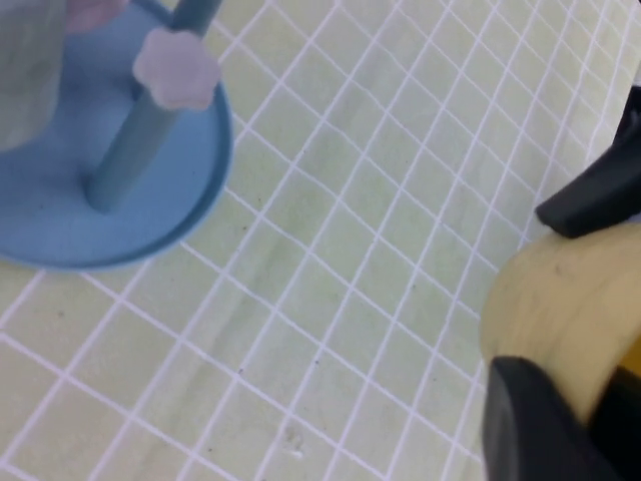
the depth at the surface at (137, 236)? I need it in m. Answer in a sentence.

From where the picture was taken, the surface at (137, 236) is about 0.358 m away.

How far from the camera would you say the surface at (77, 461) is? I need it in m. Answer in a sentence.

The surface at (77, 461) appears at a camera distance of 0.308 m.

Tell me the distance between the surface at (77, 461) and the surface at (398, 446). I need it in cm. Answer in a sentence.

The distance from the surface at (77, 461) to the surface at (398, 446) is 20.0 cm.

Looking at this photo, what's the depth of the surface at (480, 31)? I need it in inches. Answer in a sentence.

The z-distance from the camera to the surface at (480, 31) is 23.6 in.

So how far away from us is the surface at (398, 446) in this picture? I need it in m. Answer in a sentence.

Measured from the camera, the surface at (398, 446) is 0.406 m away.

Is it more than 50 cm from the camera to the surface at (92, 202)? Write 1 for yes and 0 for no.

0

